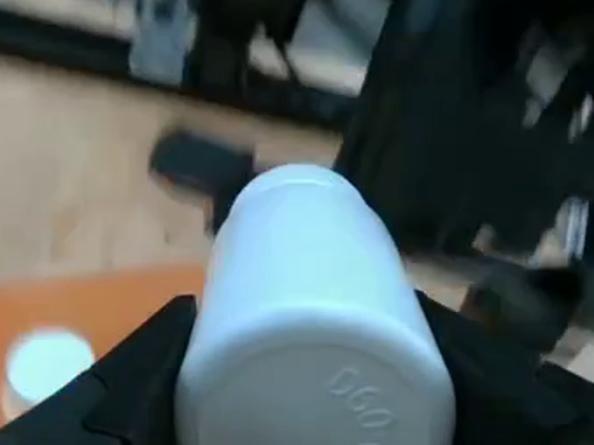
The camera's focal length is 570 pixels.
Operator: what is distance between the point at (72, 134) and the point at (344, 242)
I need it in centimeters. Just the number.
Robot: 40.9
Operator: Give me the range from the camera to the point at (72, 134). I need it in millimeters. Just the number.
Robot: 447
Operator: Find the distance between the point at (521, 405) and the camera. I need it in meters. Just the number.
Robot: 0.067
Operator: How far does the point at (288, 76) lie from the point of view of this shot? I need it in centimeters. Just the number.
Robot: 60.2
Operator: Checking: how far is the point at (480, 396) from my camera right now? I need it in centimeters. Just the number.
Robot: 7.5
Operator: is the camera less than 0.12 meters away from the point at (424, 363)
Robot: yes
